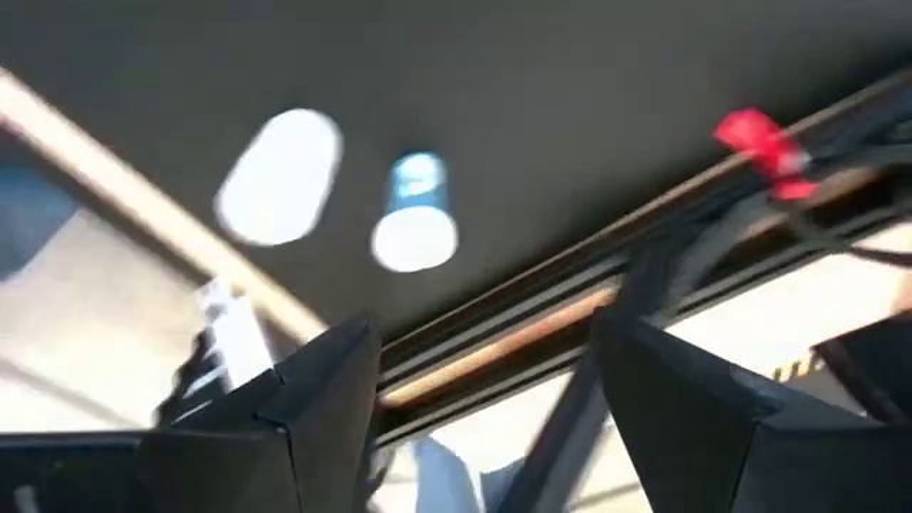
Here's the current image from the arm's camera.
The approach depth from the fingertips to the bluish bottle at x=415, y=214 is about 7.4 centimeters.
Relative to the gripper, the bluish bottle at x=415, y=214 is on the left.
